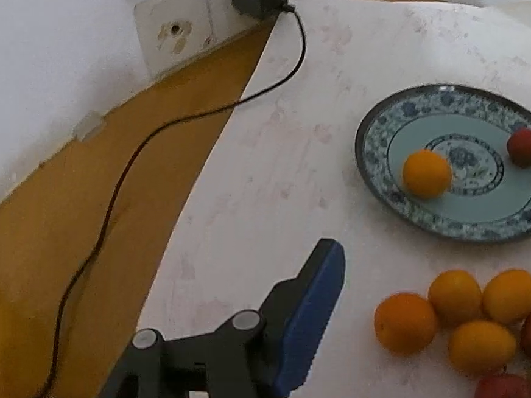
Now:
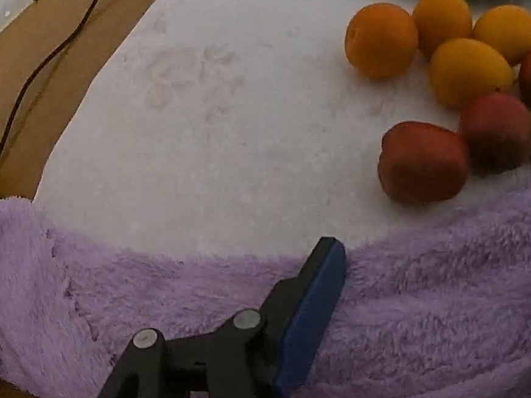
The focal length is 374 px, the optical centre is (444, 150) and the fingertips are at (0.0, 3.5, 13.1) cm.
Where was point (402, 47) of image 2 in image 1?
[423, 335]
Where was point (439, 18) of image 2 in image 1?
[451, 294]
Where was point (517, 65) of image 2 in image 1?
[520, 322]
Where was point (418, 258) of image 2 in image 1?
out of view
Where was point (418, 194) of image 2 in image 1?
out of view
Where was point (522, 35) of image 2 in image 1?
[523, 297]
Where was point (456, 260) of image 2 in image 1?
out of view
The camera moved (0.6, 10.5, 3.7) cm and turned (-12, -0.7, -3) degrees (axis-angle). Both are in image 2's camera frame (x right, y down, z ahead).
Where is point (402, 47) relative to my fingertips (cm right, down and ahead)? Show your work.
Match in image 1: (423, 335)
Lens distortion: too large to triangulate
Depth by eye ≈ 16.1 cm
Right of the camera ≈ -1.9 cm
Down from the camera ≈ -4.6 cm
From the fingertips = (right, down, depth) − fingertips = (-1.9, -4.6, 16.1) − (0.0, 3.5, 13.1) = (-1.9, -8.1, 3.0) cm
Is that point where the fingertips would close? no
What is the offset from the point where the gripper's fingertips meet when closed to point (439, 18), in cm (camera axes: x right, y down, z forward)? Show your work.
Match in image 1: (451, 294)
Lens distortion: too large to triangulate
Depth by eye ≈ 17.1 cm
Right of the camera ≈ -0.3 cm
Down from the camera ≈ -6.3 cm
From the fingertips = (right, down, depth) − fingertips = (-0.3, -6.3, 17.1) − (0.0, 3.5, 13.1) = (-0.3, -9.8, 4.0) cm
Is that point where the fingertips would close? no
